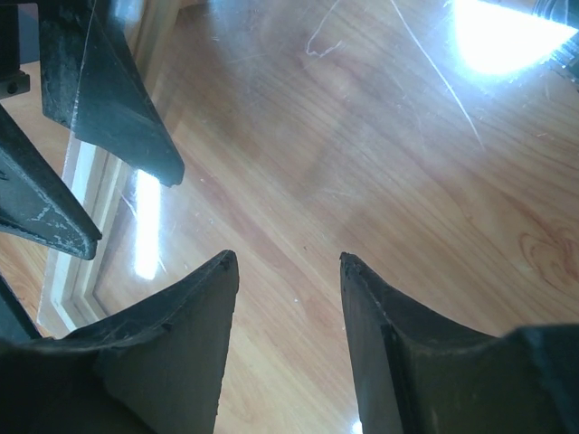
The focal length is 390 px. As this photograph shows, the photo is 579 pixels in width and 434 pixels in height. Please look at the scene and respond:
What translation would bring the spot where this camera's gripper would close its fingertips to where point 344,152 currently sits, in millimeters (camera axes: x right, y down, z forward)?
(25, -47, 28)

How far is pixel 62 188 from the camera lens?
0.427 feet

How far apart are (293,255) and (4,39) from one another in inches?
6.40

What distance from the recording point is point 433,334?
0.072m

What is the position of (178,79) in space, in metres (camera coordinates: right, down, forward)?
(-0.063, -0.079, 0.224)

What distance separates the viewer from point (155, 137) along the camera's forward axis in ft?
0.582

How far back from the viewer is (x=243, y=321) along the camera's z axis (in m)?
0.232

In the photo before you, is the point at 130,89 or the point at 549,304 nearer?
the point at 549,304

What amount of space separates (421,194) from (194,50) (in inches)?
5.73

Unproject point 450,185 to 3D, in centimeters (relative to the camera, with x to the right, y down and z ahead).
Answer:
(6.6, -1.3, 15.5)

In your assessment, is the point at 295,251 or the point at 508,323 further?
the point at 295,251

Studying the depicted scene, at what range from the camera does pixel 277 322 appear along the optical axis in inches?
8.57

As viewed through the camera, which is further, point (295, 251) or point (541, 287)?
point (295, 251)

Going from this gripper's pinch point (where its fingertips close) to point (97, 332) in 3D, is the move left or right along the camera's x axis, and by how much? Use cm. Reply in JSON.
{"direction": "left", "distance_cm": 3.8}

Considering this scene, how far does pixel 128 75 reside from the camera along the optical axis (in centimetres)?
16.6

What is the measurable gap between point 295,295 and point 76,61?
149 millimetres

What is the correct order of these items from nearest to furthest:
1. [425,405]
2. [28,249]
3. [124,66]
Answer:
1. [425,405]
2. [124,66]
3. [28,249]

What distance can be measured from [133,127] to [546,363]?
18.1cm

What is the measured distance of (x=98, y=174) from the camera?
236 millimetres

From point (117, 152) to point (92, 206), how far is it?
8.3 cm

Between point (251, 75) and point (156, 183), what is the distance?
9.8 centimetres

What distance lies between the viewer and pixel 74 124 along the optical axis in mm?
186

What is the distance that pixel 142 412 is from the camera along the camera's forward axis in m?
0.068

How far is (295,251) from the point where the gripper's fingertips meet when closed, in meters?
0.053

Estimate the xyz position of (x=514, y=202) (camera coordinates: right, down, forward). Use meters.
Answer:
(0.085, -0.006, 0.143)

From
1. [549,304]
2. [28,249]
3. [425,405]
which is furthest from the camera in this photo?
[28,249]

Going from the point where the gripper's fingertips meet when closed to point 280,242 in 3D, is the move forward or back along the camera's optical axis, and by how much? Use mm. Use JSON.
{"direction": "forward", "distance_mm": 57}
